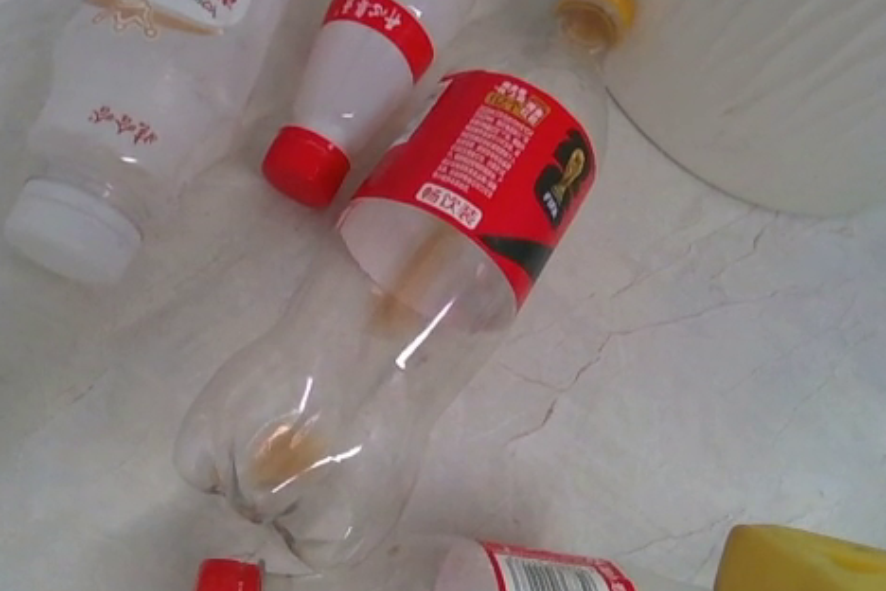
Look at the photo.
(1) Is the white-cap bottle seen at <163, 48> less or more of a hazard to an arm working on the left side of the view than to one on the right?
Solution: more
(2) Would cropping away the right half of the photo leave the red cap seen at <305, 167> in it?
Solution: yes
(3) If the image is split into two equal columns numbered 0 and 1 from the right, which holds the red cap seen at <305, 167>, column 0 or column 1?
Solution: column 1
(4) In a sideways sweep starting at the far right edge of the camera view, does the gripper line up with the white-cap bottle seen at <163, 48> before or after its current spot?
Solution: after
